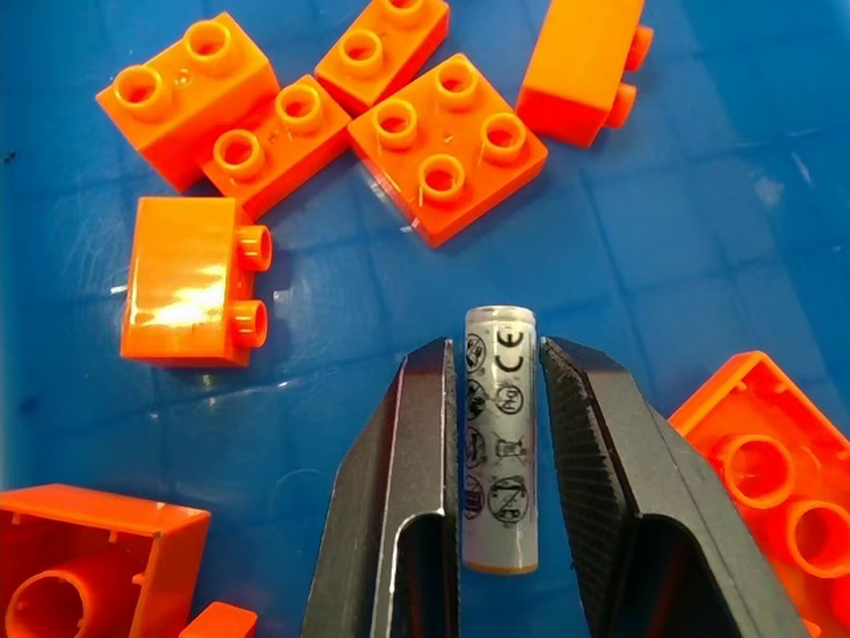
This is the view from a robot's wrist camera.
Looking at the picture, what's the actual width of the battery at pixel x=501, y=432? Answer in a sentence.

Width-wise, the battery at pixel x=501, y=432 comes in at 1.3 cm.

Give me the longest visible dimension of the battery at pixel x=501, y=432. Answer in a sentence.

The length of the battery at pixel x=501, y=432 is about 5.1 cm.

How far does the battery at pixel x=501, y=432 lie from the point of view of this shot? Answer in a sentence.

The battery at pixel x=501, y=432 appears at a camera distance of 9.9 cm.

